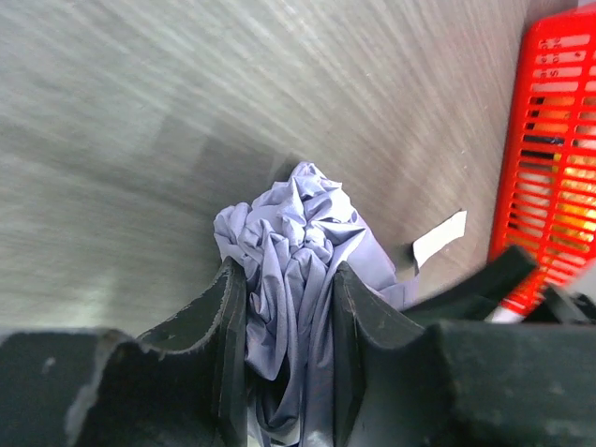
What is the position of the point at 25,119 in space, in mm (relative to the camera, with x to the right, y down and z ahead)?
(-82, -31, 110)

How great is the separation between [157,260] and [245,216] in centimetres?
4.2

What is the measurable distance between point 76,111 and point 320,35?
122 mm

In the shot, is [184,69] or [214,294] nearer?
[214,294]

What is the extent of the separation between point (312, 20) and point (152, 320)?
0.16 metres

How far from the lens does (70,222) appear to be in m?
0.13

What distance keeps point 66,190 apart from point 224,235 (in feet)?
0.19

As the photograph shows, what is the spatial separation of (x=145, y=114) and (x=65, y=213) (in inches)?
1.74

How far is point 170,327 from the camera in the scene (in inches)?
3.24

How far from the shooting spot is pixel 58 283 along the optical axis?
12.8 cm

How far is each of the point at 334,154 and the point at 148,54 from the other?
0.12 meters

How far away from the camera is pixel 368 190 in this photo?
255mm

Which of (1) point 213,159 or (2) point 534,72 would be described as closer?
(1) point 213,159

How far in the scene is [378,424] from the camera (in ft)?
0.21

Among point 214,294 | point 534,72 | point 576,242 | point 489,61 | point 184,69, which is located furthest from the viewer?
point 576,242

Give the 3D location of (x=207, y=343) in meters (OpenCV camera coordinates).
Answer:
(-0.017, 0.023, 0.070)

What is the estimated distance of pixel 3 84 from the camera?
104 millimetres

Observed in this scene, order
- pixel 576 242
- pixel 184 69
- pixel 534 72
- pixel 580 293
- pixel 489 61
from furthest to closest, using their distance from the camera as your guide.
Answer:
pixel 576 242
pixel 534 72
pixel 489 61
pixel 580 293
pixel 184 69

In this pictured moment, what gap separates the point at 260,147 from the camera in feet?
0.58

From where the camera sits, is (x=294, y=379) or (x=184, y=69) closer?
(x=294, y=379)

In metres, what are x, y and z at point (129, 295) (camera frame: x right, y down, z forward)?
(-0.068, 0.029, 0.148)

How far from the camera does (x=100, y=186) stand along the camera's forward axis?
0.426 feet

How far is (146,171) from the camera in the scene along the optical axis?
140 millimetres
